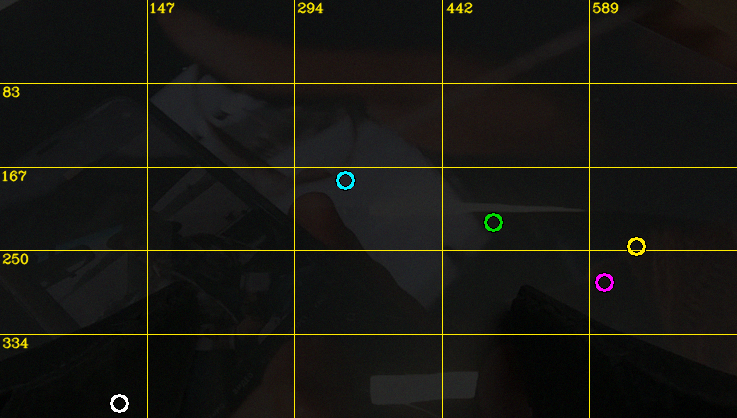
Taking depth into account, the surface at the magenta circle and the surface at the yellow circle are 1.7 cm apart.
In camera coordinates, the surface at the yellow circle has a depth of 16.4 cm.
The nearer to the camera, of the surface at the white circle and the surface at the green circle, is the surface at the white circle.
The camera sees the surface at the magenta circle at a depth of 15.9 cm.
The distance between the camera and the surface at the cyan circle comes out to 17.1 cm.
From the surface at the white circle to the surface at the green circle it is 11.5 cm.
